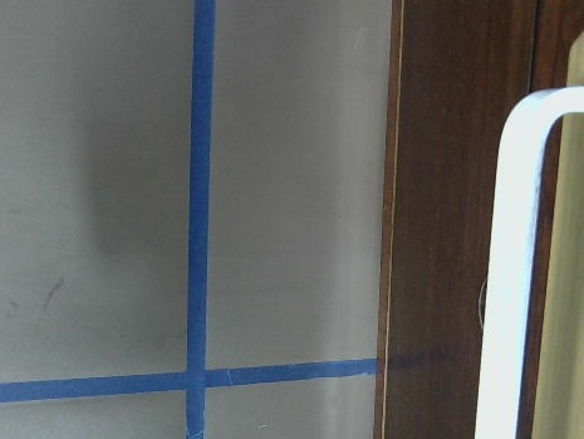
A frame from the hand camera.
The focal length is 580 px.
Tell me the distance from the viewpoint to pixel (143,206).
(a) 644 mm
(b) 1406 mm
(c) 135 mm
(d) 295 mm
d
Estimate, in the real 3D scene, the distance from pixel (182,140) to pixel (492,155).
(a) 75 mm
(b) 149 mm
b
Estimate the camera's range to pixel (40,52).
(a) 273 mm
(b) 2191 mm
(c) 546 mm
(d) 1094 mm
a
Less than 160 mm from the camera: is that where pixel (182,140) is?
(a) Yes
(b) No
b
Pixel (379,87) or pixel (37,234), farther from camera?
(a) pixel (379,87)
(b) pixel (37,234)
a
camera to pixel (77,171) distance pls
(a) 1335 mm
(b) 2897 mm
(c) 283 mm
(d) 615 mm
c
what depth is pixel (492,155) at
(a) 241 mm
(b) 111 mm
a
